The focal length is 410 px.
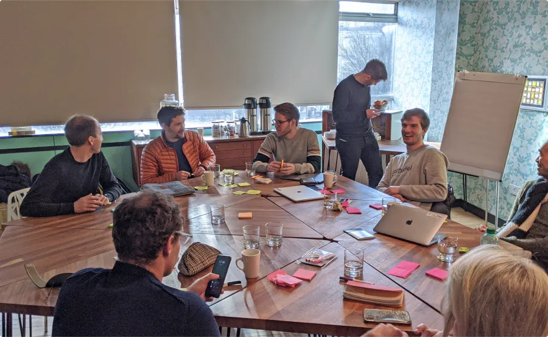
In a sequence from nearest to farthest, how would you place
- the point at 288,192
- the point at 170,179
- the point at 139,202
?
1. the point at 139,202
2. the point at 288,192
3. the point at 170,179

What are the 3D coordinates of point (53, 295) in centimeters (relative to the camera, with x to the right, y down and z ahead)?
(-81, 47, 150)

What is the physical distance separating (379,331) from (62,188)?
6.73 feet

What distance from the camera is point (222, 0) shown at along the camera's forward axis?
4.89 metres

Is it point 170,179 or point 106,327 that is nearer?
point 106,327

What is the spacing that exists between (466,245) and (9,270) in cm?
198

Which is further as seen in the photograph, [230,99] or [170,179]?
[230,99]

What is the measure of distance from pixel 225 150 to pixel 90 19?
6.69ft

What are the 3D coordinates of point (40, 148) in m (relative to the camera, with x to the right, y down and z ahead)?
(-2.54, -0.22, 4.45)

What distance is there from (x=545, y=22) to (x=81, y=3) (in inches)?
181

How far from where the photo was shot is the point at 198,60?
4.89 metres

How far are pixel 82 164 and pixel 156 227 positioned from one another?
5.16 feet

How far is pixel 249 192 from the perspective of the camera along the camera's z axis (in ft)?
9.11

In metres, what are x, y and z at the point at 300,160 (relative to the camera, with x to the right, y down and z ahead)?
(0.22, -0.07, 3.44)

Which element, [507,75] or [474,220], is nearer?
[507,75]

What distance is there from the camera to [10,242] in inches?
77.6

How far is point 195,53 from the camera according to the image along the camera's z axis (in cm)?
486

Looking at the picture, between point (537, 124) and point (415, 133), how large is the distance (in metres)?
1.86

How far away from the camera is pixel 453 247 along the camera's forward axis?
177cm

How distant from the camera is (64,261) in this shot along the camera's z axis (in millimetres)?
1767

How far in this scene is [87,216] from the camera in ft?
7.64

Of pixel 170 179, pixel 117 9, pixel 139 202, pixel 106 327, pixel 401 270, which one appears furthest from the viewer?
pixel 117 9

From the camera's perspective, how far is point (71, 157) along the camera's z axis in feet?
8.29
